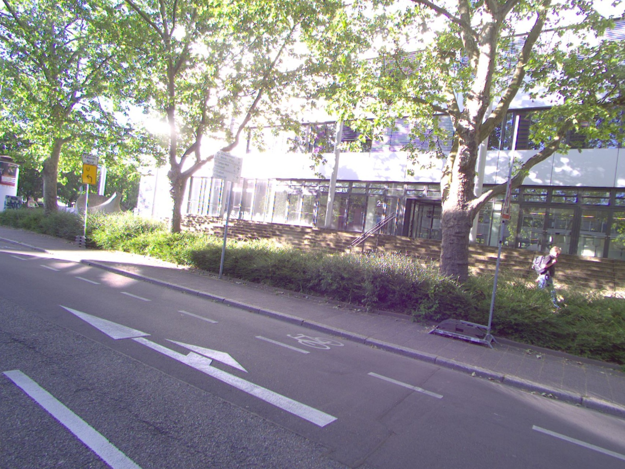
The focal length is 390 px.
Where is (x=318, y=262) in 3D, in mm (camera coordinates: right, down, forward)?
(167, 718, 10134)

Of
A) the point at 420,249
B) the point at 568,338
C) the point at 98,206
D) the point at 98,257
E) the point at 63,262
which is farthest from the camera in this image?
the point at 98,206

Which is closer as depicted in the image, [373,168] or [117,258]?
[117,258]

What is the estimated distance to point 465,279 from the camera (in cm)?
842

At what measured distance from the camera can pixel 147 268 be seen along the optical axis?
39.9 feet

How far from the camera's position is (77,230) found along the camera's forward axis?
1677 centimetres

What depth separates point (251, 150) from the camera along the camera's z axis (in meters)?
30.4

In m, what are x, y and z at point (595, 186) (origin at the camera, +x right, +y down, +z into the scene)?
(12.90, -2.10, 16.84)

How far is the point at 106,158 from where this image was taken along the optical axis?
2653 cm

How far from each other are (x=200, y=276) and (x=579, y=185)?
55.8 feet

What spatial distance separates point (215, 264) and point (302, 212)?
18.8m

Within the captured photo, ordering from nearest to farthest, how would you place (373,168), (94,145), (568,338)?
1. (568,338)
2. (373,168)
3. (94,145)

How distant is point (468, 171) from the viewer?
841 cm

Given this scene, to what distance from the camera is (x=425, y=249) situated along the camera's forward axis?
16172mm

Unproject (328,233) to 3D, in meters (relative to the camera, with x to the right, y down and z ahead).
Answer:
(0.86, -0.04, 19.74)

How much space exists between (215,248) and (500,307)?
342 inches

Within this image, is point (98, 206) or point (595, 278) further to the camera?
point (98, 206)

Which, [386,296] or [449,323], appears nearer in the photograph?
[449,323]

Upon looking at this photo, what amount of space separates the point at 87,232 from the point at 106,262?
15.9 feet

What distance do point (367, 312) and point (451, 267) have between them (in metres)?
2.13

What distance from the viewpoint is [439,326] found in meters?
7.67

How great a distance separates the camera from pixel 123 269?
11559mm

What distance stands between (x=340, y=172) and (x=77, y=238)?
14.7m
